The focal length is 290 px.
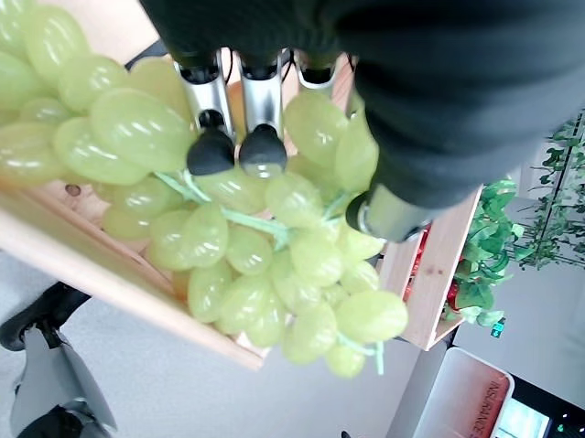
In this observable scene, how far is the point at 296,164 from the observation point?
13.2cm

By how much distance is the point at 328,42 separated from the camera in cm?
6.3

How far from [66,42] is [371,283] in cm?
18.0

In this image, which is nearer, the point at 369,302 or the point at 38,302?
the point at 369,302

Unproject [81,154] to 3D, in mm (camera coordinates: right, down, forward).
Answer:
(-78, -23, 109)

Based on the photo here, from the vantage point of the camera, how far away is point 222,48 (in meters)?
0.078

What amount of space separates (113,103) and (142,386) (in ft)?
3.534

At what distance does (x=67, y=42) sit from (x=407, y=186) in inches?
6.30

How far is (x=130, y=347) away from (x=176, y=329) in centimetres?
88.6

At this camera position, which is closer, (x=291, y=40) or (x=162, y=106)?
(x=291, y=40)

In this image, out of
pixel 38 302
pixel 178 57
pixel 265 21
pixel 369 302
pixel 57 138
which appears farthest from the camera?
pixel 38 302

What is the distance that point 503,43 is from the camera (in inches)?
1.67

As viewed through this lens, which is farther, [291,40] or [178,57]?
[178,57]

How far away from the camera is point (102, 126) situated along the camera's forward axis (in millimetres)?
101

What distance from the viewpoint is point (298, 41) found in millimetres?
67

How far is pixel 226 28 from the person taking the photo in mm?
68

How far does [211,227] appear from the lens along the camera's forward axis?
0.120m

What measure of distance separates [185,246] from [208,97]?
0.059 meters

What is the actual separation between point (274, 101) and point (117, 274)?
4.31 inches

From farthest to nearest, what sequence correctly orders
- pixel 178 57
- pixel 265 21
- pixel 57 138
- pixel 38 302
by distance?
pixel 38 302 > pixel 57 138 > pixel 178 57 > pixel 265 21

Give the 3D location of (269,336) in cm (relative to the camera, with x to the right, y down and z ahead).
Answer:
(-1.1, 5.6, 13.3)

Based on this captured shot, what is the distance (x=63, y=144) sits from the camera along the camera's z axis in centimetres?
10.8

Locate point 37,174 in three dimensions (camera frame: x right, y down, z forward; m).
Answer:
(-0.106, -0.019, 0.122)
